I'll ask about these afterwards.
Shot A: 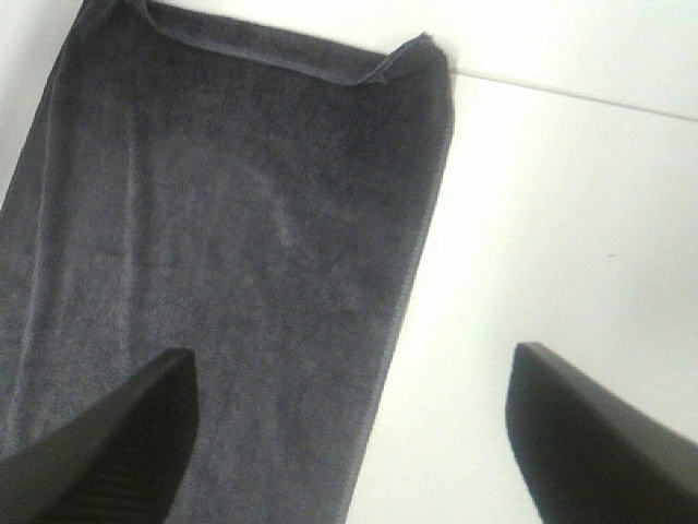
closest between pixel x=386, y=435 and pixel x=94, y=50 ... Pixel x=386, y=435.
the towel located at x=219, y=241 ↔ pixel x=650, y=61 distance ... 296 millimeters.
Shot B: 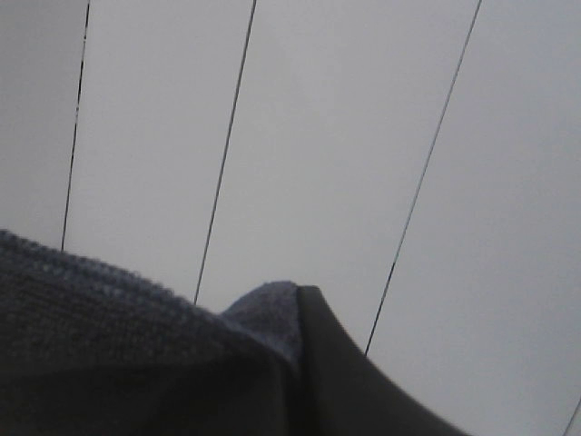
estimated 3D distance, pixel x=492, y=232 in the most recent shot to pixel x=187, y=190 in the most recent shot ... 408 millimeters.
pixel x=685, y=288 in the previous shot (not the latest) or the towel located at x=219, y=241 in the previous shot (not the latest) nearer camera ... Pixel x=685, y=288 in the previous shot (not the latest).
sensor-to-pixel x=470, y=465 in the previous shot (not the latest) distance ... 331 millimeters.
